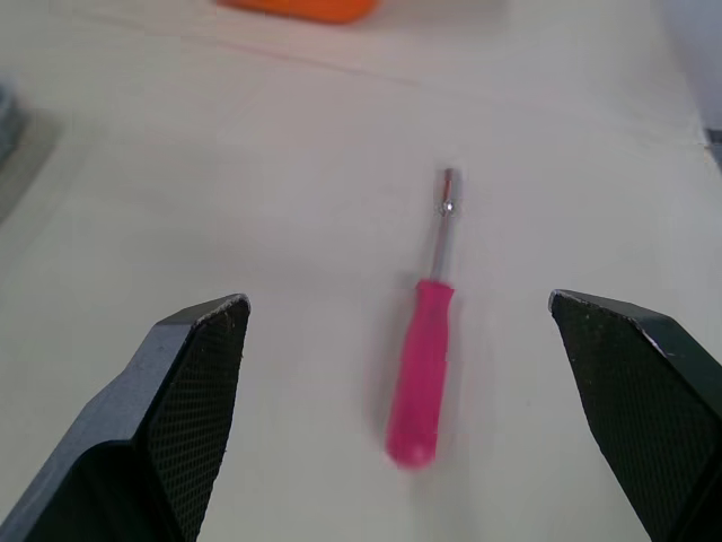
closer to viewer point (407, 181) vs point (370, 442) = point (370, 442)
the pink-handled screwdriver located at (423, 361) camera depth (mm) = 192
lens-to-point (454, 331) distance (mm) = 211
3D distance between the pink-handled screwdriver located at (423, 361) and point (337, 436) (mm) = 48
